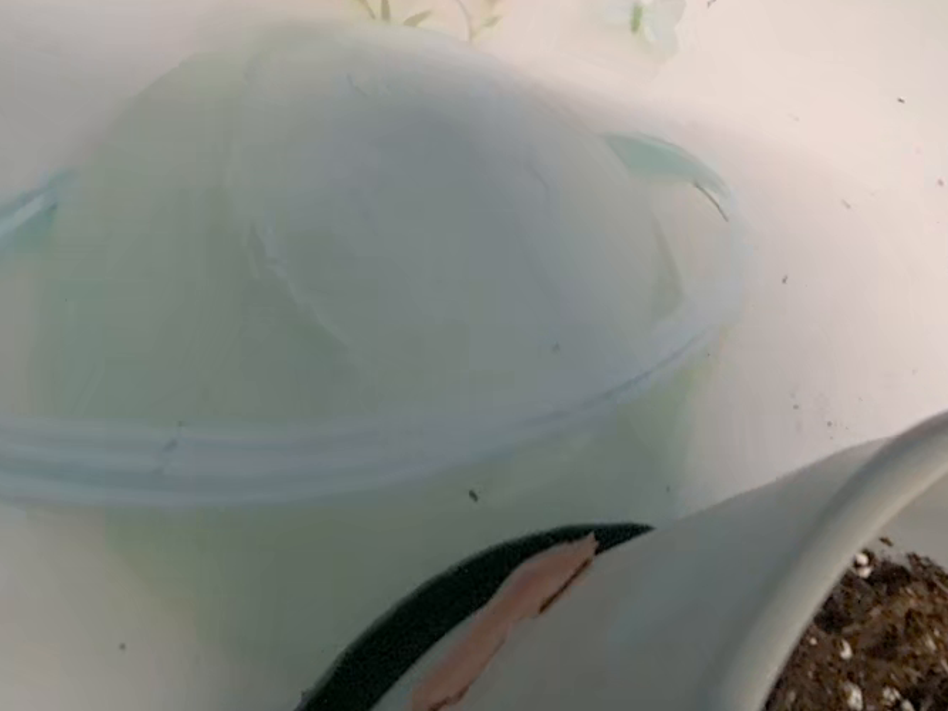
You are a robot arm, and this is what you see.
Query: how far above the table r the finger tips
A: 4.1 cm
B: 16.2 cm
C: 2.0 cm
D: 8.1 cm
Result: B
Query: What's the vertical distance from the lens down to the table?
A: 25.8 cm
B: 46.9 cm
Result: A
